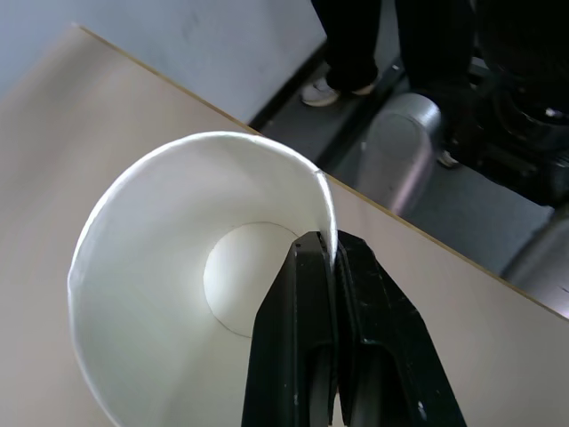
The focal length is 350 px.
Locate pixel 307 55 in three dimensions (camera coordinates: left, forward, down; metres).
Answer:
(-0.064, 1.040, -0.473)

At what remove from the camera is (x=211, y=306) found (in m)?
0.144

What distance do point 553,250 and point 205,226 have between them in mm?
400

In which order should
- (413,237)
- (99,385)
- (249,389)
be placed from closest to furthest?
(249,389)
(99,385)
(413,237)

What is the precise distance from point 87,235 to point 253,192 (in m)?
0.053

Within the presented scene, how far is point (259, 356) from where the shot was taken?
59 mm

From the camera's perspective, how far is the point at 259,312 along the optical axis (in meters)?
0.066

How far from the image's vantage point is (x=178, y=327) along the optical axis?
12.4 centimetres

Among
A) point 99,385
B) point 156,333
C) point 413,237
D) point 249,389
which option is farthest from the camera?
point 413,237

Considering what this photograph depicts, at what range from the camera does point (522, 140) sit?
0.309 m

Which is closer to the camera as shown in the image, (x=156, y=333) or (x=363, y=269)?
(x=363, y=269)

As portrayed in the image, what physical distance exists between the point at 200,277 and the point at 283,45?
937 mm

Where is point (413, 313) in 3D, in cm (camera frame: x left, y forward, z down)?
(-2.3, 6.4, 1.8)

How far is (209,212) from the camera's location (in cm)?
13.1

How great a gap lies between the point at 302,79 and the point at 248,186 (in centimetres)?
104.2

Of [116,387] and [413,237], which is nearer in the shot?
[116,387]

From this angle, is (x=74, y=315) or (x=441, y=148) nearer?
(x=74, y=315)

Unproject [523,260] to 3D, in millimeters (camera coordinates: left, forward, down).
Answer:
(-271, 398, 52)

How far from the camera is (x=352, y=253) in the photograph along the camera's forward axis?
0.076m

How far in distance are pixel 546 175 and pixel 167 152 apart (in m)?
0.341

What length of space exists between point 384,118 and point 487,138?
0.357 ft

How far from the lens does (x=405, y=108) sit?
381 millimetres

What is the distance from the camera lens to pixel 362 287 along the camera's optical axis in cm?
6.7
